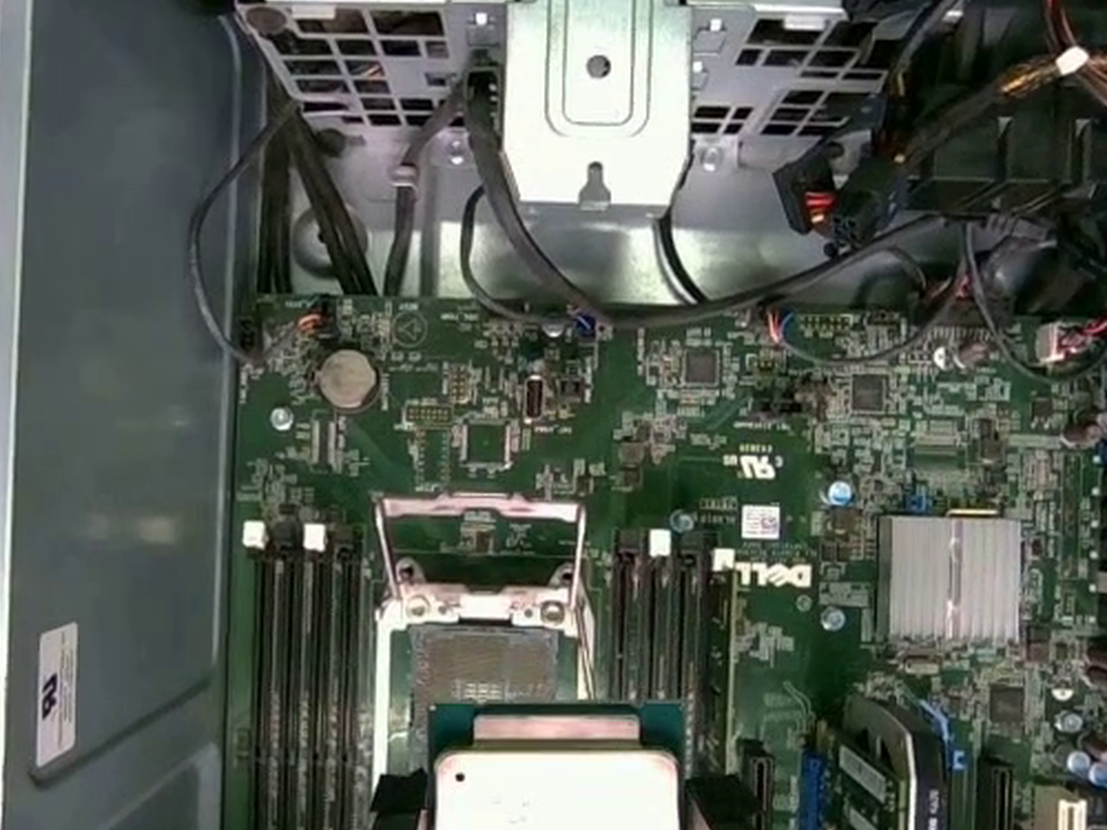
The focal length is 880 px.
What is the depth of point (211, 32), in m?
0.278
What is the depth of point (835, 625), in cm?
30.2
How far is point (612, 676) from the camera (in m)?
0.303
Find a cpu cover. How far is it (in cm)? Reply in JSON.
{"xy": [477, 510], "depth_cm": 30.7}
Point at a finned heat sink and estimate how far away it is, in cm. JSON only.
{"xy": [948, 578], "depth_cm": 29.2}
